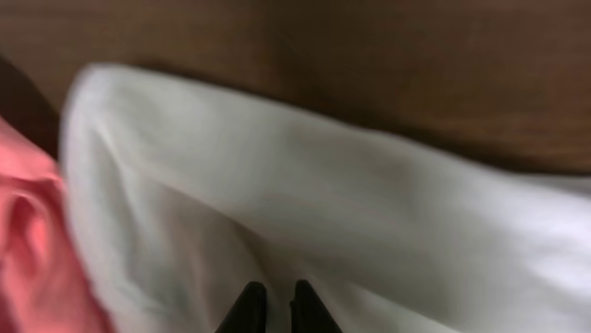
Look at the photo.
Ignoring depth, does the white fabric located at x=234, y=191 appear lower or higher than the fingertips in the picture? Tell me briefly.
The white fabric located at x=234, y=191 is higher in the picture.
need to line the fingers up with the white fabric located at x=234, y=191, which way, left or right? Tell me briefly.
The lateral correction needed for the white fabric located at x=234, y=191 is to the left.
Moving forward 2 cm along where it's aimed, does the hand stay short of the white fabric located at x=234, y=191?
Yes
